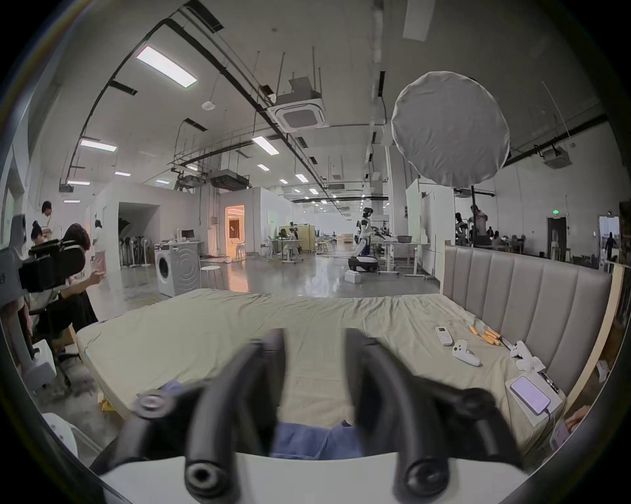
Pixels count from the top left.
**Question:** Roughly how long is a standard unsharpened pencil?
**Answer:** About 19 centimetres

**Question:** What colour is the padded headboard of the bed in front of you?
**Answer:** The padded headboard is grey.

**Question:** Checking: how far is the white controller at pixel (464, 354) from my camera right now?
**Answer:** Close to 0.44 m.

**Question:** How far is the spot at pixel (219, 119) from the spot at pixel (242, 120)?
**Answer:** Around 0.86 m, point to point.

**Question:** Estimate how far from the lens the spot at pixel (279, 134) is.
**Answer:** It's roughly 4.22 m from the lens.

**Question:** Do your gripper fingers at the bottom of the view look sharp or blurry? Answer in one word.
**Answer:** Blurry

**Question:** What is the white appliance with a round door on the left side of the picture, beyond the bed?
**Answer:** It looks like a front-loading washing machine.

